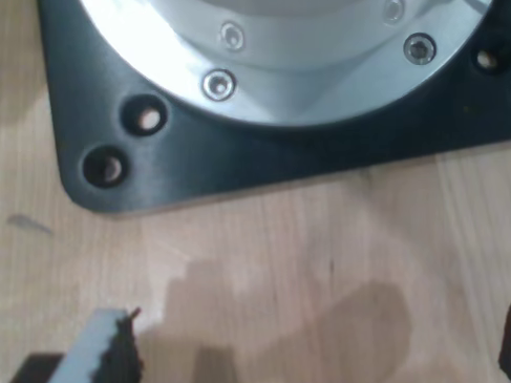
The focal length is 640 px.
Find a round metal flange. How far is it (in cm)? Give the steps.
Location: (329, 83)
Edges: (81, 0), (460, 48)
Size in pixels = √((460 − 81)² + (48 − 0)²) = 382 px
Physical size ≈ 9.8 cm
Depth = focal length × physical size ÷ size in pixels = 640 × 9.8 ÷ 382 = 16.4 cm
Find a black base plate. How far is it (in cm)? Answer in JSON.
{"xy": [201, 154], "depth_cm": 17.6}
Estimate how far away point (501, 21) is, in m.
0.170
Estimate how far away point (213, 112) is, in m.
0.163
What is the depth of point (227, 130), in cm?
17.2
